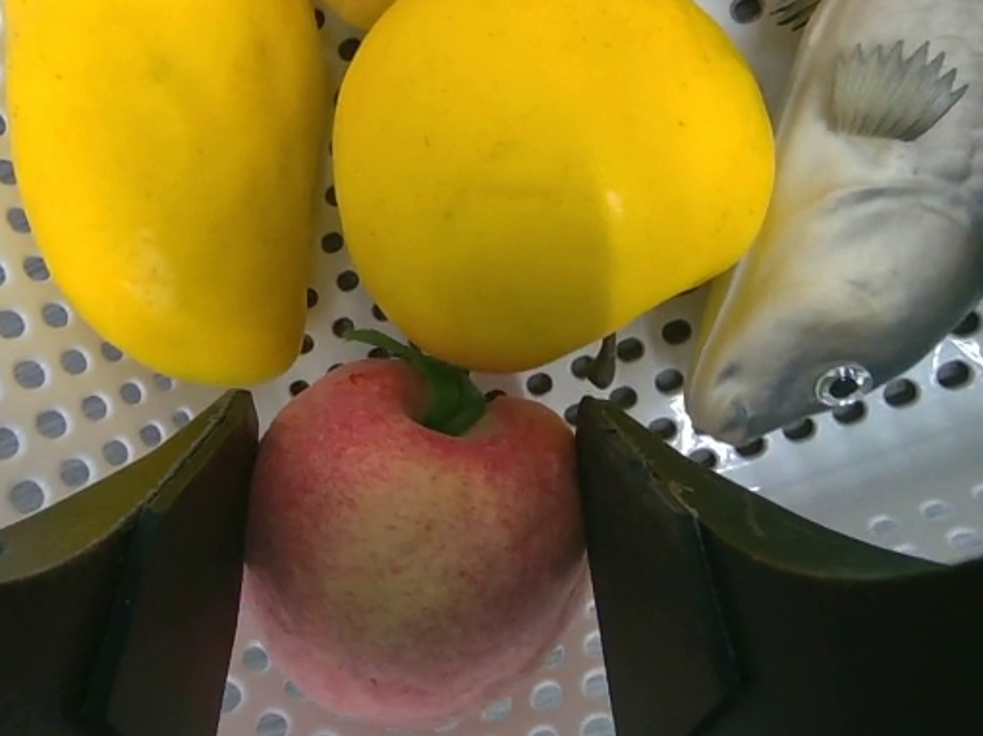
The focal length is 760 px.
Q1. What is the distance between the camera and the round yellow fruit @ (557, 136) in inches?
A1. Around 4.5in

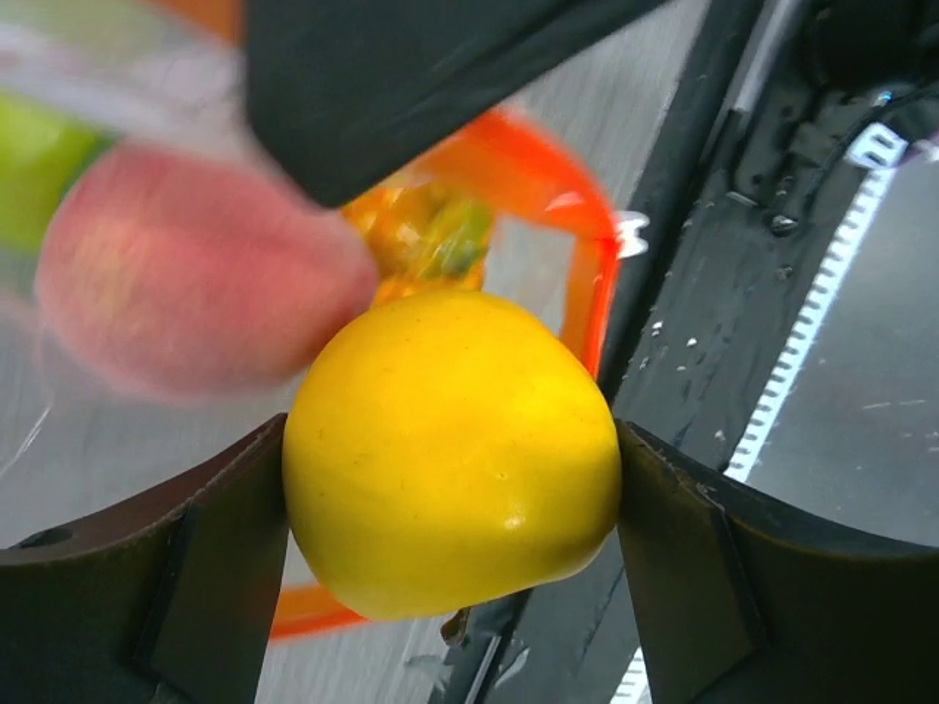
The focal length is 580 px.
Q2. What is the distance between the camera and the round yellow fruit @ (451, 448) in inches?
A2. Around 4.2in

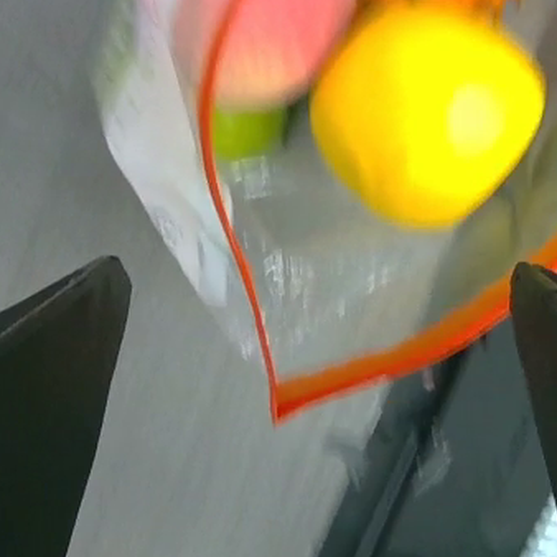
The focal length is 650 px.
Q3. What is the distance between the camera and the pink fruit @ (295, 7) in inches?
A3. Around 8.2in

